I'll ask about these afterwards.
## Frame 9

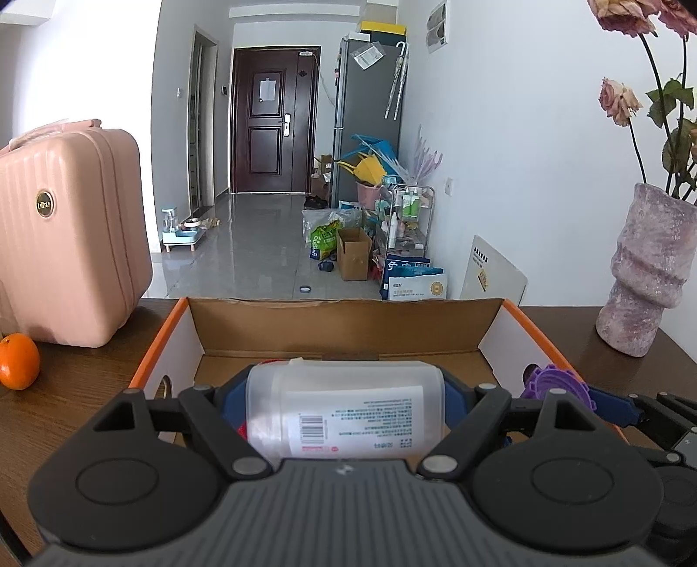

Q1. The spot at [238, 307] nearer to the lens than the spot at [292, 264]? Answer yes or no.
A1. yes

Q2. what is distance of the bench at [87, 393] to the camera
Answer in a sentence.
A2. Looking through the camera, the bench at [87, 393] is about 9.2 inches away.

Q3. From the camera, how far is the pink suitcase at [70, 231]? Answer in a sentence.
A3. The camera sees the pink suitcase at [70, 231] at a depth of 8.3 inches.

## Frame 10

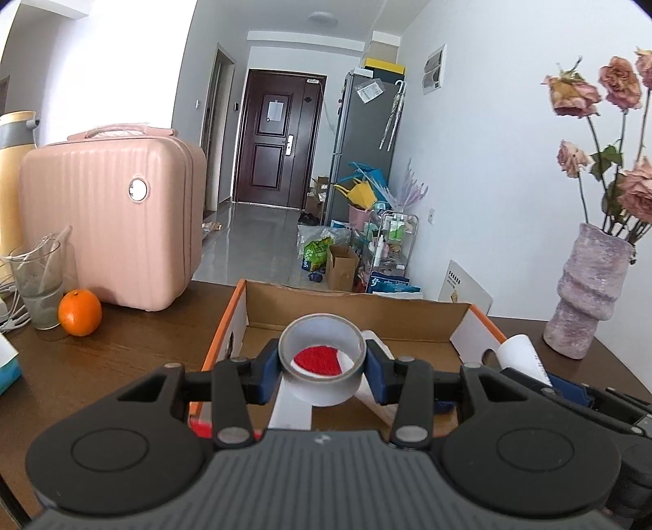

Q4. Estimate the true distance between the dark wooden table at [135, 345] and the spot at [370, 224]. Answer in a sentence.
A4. The segment joining the dark wooden table at [135, 345] and the spot at [370, 224] has a length of 80.0 inches.

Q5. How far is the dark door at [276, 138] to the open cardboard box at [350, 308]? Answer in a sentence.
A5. The estimated distance from the open cardboard box at [350, 308] to the dark door at [276, 138] is 170.7 inches.

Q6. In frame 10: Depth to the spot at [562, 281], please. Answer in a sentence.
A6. Relative to the camera, the spot at [562, 281] sits at a depth of 17.2 inches.

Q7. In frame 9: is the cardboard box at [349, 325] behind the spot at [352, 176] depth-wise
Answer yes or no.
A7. no

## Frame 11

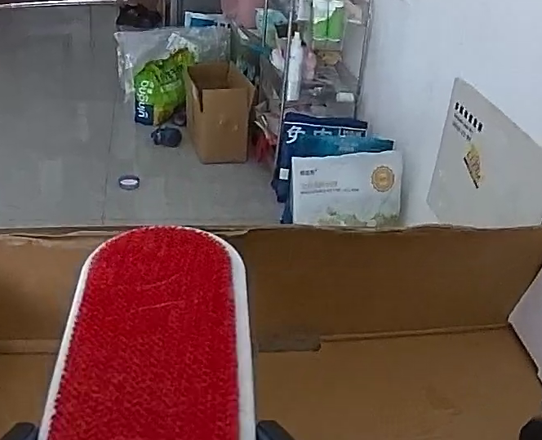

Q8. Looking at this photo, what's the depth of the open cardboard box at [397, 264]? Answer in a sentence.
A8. The camera sees the open cardboard box at [397, 264] at a depth of 11.4 inches.

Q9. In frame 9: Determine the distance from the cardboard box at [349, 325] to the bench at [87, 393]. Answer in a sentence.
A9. The estimated distance from the bench at [87, 393] to the cardboard box at [349, 325] is 10.8 inches.

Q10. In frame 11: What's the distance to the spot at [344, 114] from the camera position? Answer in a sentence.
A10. Along the camera's viewing axis, the spot at [344, 114] is 74.3 inches out.

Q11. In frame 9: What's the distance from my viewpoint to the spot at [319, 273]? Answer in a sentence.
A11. Measured from the camera, the spot at [319, 273] is 89.4 inches away.

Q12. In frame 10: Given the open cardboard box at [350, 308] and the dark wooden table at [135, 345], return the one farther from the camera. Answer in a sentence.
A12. Between the open cardboard box at [350, 308] and the dark wooden table at [135, 345], the more distant from the lens is the open cardboard box.

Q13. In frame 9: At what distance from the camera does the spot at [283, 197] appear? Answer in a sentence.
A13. The distance from the camera to the spot at [283, 197] is 162.6 inches.

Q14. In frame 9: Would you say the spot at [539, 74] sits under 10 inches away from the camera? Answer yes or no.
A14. no

